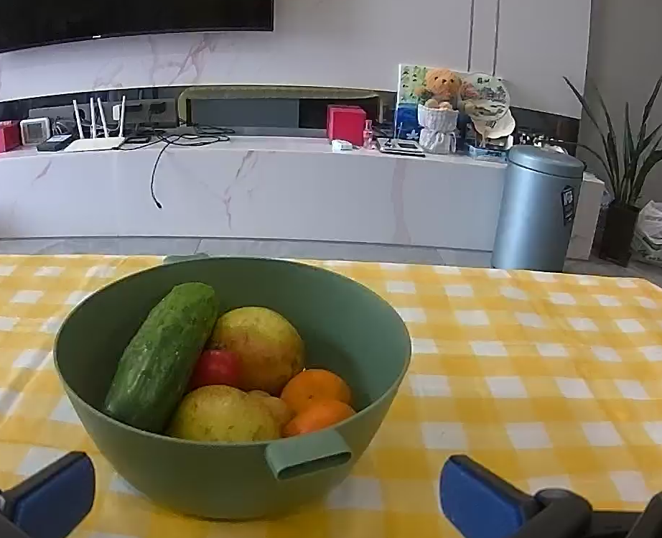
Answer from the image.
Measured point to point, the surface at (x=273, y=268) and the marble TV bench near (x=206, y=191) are one hundred forty-one centimetres apart.
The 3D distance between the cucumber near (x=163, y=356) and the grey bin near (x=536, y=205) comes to one hundred forty-nine centimetres.
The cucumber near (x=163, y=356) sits twenty-seven centimetres from the camera.
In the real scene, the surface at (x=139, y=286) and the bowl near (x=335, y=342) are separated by fourteen centimetres, point to point.
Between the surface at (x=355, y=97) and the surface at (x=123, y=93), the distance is eighty-five centimetres.
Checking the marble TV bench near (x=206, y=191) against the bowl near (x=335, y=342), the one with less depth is the bowl.
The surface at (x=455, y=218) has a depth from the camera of one hundred eighty-one centimetres.
